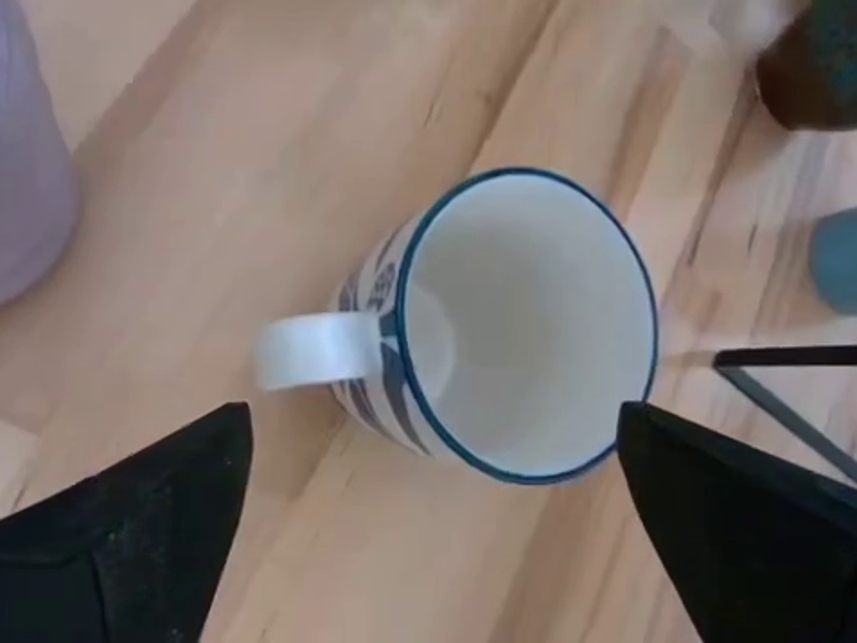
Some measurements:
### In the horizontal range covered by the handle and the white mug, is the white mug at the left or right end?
right

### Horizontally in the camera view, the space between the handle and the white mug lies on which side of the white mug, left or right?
left

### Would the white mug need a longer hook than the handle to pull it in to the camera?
yes

